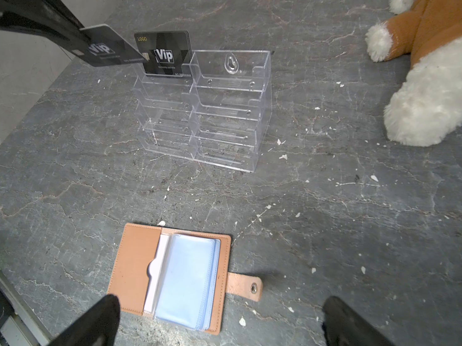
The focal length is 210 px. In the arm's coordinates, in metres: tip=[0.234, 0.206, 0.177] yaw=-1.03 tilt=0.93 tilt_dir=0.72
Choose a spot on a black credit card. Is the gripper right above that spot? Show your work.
Black credit card: at (107, 48)
Going straight down, the gripper lands at: (252, 296)
Gap right in the picture ≈ -0.118 m
Gap up in the picture ≈ 0.218 m
Picture right, in the arm's axes = (cos(yaw), sin(yaw)) = (cos(-1.03), sin(-1.03)) = (0.515, -0.857)
Picture up, in the arm's axes = (-sin(yaw), cos(yaw)) = (0.857, 0.515)
Move = gap right × picture right + gap up × picture up = -0.118 × (0.515, -0.857) + 0.218 × (0.857, 0.515) = (0.126, 0.213) m
Goal = tip + move = (0.234, 0.206) + (0.126, 0.213) = (0.360, 0.419) m
Distance to move = √(0.126² + 0.213²) = 0.247 m
Lined up (within 0.02 m)? 0.247 ≥ 0.02, so no
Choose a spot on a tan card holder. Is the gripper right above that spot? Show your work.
Tan card holder: at (137, 268)
Going straight down, the gripper lands at: (252, 296)
Gap right in the picture ≈ -0.153 m
Gap up in the picture ≈ 0.032 m
Picture right, in the arm's axes = (cos(yaw), sin(yaw)) = (cos(-1.03), sin(-1.03)) = (0.515, -0.857)
Picture up, in the arm's axes = (-sin(yaw), cos(yaw)) = (0.857, 0.515)
Move = gap right × picture right + gap up × picture up = -0.153 × (0.515, -0.857) + 0.032 × (0.857, 0.515) = (-0.051, 0.148) m
Goal = tip + move = (0.234, 0.206) + (-0.051, 0.148) = (0.183, 0.354) m
Distance to move = √((-0.051)² + 0.148²) = 0.157 m
Lined up (within 0.02 m)? 0.157 ≥ 0.02, so no
